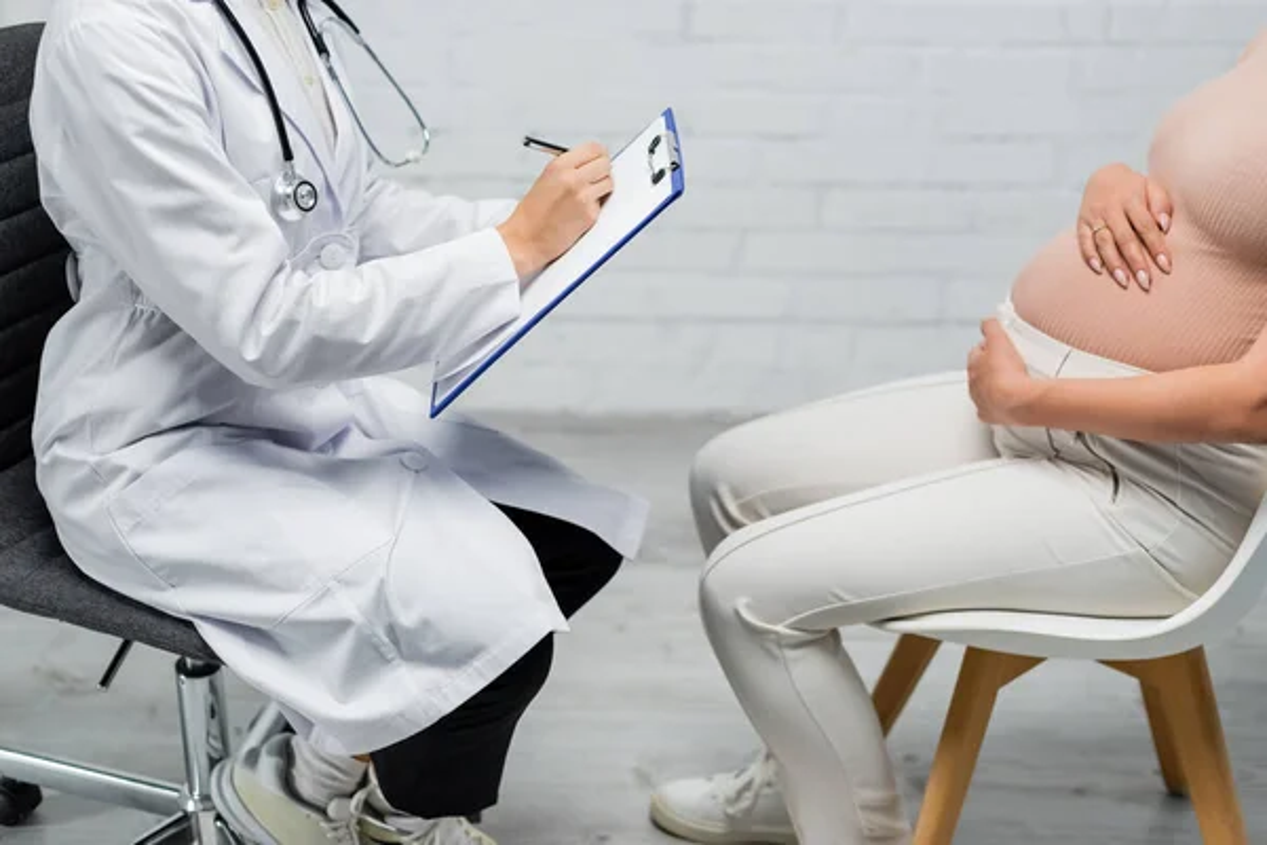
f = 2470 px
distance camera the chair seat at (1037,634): Around 2.08m.
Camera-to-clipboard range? Around 2.04m.
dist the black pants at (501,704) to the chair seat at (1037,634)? Around 0.46m.
